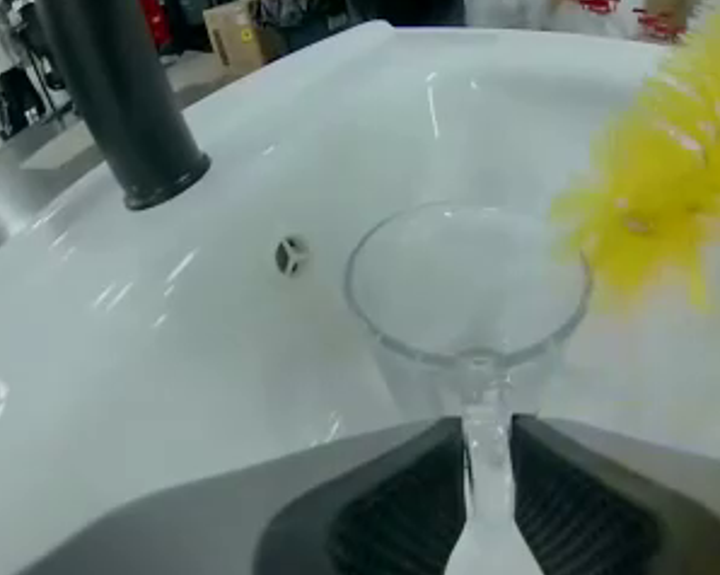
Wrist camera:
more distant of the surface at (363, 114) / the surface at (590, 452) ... the surface at (363, 114)
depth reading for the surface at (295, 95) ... 22.7 centimeters
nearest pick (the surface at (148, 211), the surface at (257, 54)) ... the surface at (148, 211)
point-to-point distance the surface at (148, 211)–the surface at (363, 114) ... 13.1 centimeters
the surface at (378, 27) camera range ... 32.8 centimeters
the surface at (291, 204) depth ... 17.4 centimeters
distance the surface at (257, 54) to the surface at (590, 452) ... 269.9 centimeters
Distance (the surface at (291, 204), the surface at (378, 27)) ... 27.7 centimeters
